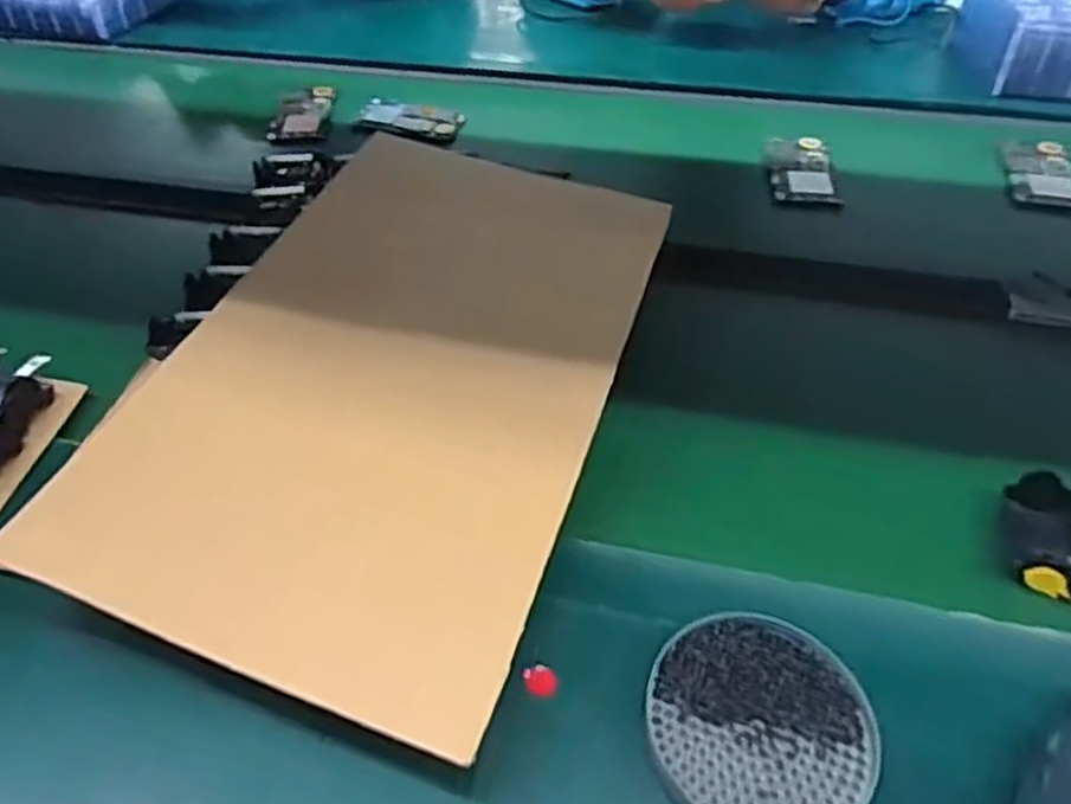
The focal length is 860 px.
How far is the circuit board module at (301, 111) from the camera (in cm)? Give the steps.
Edge pixels: (270, 123), (330, 123)
Real span ≈ 7.0 cm
Apparent span = 330 − 270 = 60 px
Depth = focal length × real span ÷ apparent span = 860 × 7.0 ÷ 60 = 100.3 cm
